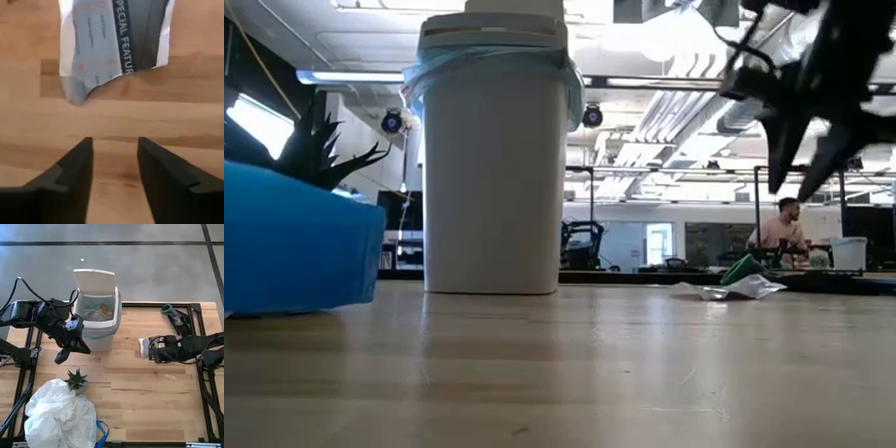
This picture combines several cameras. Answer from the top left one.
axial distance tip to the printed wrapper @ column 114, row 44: 12.2 centimetres
